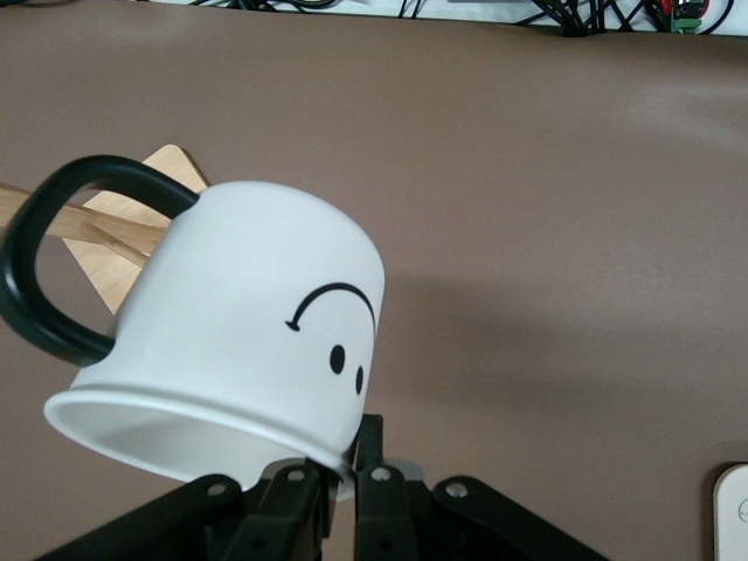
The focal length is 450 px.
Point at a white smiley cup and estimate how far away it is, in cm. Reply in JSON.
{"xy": [229, 368], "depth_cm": 11.2}
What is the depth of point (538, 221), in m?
0.479
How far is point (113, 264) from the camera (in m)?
0.482
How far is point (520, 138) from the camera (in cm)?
48.1
